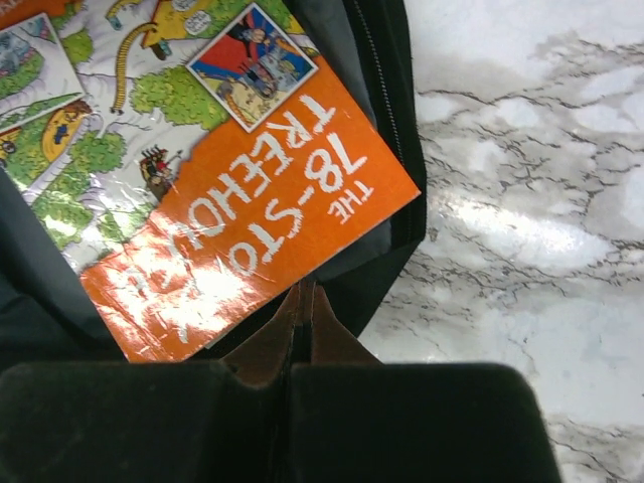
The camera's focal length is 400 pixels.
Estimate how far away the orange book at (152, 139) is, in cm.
15.8
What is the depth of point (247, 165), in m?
0.152
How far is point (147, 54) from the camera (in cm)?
15.3
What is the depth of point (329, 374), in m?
0.034
